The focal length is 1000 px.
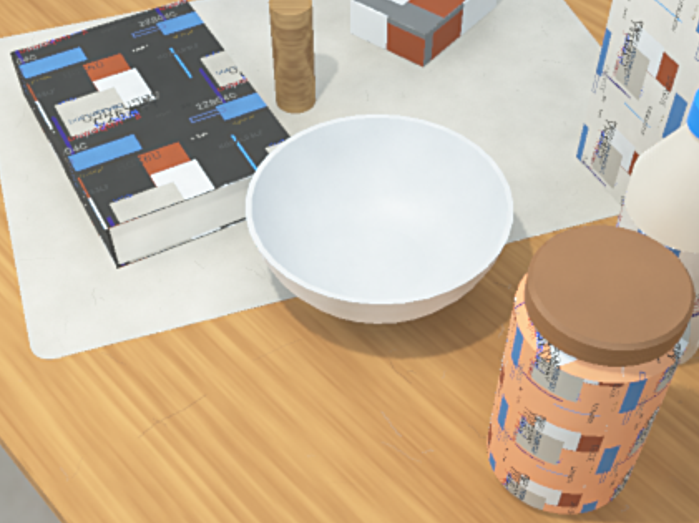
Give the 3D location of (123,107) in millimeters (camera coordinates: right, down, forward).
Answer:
(-146, -99, 656)

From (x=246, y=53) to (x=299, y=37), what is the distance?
0.329 feet

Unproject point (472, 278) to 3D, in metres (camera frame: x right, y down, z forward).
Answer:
(0.065, 0.009, 0.529)

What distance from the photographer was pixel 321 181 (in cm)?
62.4

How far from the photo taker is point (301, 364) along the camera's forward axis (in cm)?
56.0

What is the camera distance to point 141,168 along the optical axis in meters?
0.617

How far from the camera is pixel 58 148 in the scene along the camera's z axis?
2.115ft

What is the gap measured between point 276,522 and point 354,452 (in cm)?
5.7

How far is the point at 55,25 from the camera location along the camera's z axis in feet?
2.548

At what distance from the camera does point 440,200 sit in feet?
2.037

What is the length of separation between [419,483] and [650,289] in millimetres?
165

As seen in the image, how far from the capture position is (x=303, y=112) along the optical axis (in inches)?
27.80

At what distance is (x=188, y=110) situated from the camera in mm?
654

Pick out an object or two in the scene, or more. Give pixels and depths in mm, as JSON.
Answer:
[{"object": "cylinder", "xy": [293, 50], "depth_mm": 668}, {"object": "book", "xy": [150, 127], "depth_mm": 643}, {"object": "bowl", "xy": [379, 216], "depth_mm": 630}]
